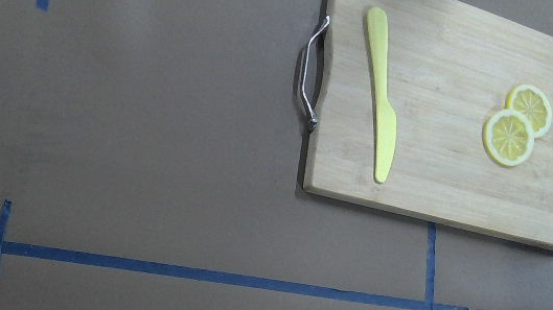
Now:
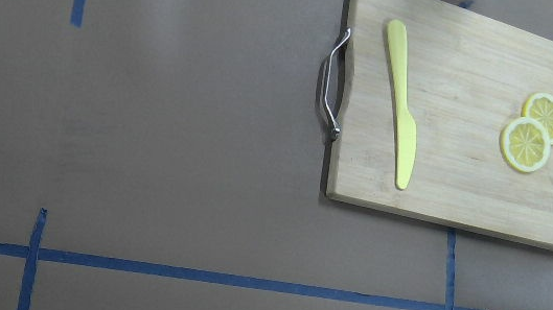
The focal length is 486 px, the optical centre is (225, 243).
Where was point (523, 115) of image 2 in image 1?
[506, 107]
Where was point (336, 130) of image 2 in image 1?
[313, 121]
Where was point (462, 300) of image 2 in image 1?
[442, 296]
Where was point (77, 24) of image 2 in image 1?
[44, 7]
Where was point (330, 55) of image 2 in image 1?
[308, 44]
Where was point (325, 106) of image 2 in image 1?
[303, 97]
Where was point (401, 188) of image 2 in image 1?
[380, 181]
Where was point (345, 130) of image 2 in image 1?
[323, 121]
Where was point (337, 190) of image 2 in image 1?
[314, 183]
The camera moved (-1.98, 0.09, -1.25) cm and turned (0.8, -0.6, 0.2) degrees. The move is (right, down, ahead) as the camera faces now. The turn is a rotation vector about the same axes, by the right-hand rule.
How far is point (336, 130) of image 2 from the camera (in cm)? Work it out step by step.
Same point in image 1: (313, 121)
Lens distortion: small
Corrected for the turn = (313, 121) rotated by (-0.8, 0.6, -0.2) degrees = (318, 128)
Disparity in x = 318 − 336 = -18 px
Pixels from centre = 318 − 225 = 93 px
Depth = (focal length × move right − pixels from centre × move ahead) / disparity = (486 × (-1.98) − 93 × (-1.25)) / (-18) = (-962.28 − (-116.25)) / (-18) = -846.03 / (-18) = 47.0 cm
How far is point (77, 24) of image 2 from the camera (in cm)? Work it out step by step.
Same point in image 1: (44, 7)
Lens distortion: small
Corrected for the turn = (44, 7) rotated by (-0.8, 0.6, -0.2) degrees = (50, 17)
Disparity in x = 50 − 77 = -27 px
Pixels from centre = 50 − 225 = -175 px
Depth = (focal length × move right − pixels from centre × move ahead) / disparity = (486 × (-1.98) − (-175) × (-1.25)) / (-27) = (-962.28 − 218.75) / (-27) = -1181.03 / (-27) = 43.7 cm
